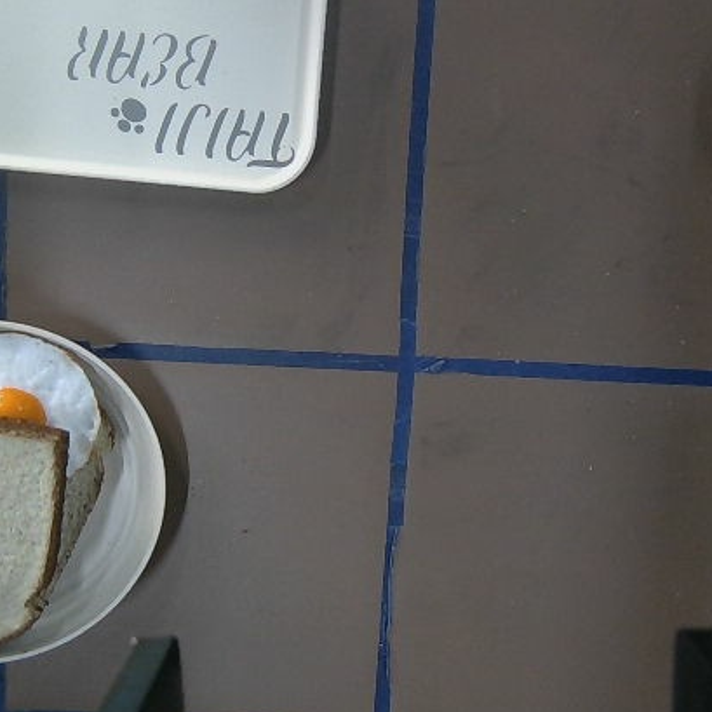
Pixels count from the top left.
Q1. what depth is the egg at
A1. 46.5 cm.

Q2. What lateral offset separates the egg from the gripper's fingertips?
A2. From here, 21.8 cm to the left.

